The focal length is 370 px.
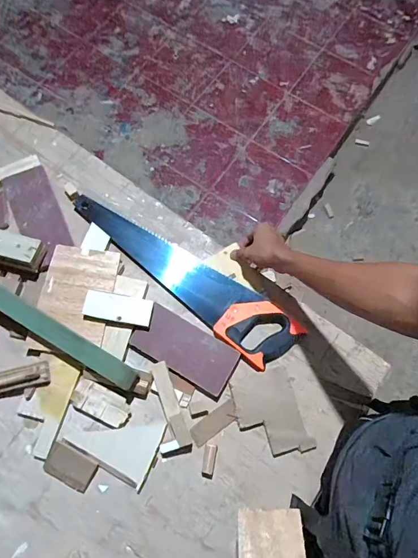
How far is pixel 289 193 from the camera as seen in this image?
1485mm

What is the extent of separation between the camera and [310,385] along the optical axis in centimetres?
68.9

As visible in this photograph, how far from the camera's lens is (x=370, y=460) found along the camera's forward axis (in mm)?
432

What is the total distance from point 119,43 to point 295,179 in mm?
1054

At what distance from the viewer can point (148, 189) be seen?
1472 mm

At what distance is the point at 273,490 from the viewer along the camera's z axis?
0.629m

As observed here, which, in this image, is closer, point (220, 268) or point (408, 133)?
point (220, 268)

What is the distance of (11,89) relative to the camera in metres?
1.708

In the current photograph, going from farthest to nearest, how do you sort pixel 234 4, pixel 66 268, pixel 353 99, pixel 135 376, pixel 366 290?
pixel 234 4, pixel 353 99, pixel 66 268, pixel 135 376, pixel 366 290

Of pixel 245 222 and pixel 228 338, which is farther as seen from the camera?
pixel 245 222

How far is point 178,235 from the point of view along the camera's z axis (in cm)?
77.4

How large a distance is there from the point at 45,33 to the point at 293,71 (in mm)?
1175

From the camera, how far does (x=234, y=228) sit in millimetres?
1424

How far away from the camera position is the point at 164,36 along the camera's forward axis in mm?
1805

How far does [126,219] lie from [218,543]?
0.614 m

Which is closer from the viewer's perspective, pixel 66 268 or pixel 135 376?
pixel 135 376

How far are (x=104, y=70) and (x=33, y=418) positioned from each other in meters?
1.590

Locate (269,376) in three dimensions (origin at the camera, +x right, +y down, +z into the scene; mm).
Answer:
(113, 182, 686)

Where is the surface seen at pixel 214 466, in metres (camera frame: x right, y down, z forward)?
(0.009, 0.323, 0.631)

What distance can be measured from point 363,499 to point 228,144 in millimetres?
1410

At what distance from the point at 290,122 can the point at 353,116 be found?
281 mm

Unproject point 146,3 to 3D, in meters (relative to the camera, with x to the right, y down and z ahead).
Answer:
(-0.299, -1.326, 1.782)

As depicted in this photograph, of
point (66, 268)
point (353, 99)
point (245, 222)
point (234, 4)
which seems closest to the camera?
point (66, 268)
